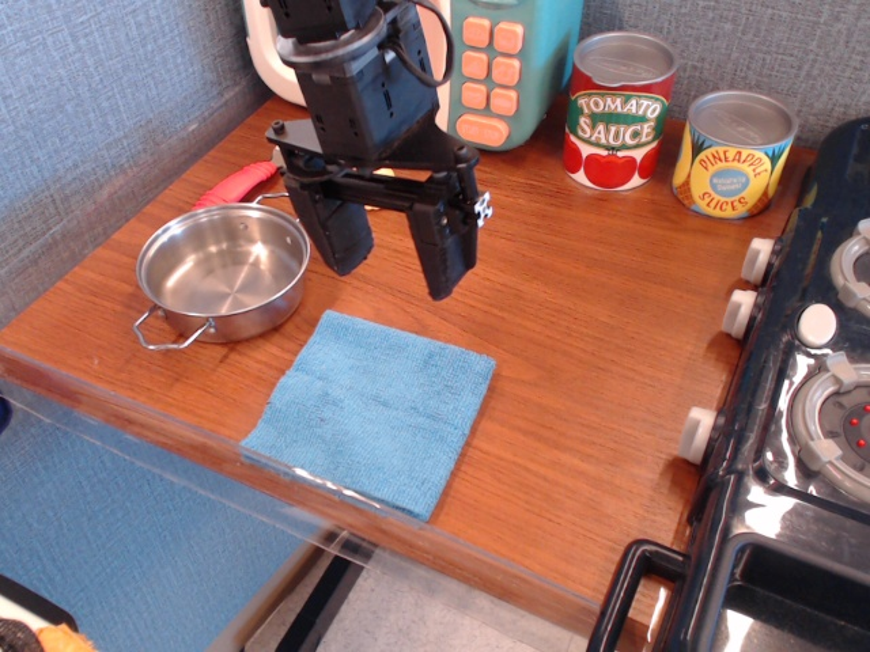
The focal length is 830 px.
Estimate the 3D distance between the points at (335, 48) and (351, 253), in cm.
11.2
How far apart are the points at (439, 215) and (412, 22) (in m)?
0.072
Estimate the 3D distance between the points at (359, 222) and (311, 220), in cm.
2.7
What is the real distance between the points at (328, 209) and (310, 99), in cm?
5.8
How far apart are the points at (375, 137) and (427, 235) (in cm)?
4.1
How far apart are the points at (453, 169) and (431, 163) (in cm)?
0.9
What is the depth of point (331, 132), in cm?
31.1
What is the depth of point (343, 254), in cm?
36.7
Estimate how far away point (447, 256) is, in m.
0.318
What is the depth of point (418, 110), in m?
0.321
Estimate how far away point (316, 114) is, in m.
0.309
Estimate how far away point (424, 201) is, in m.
0.306
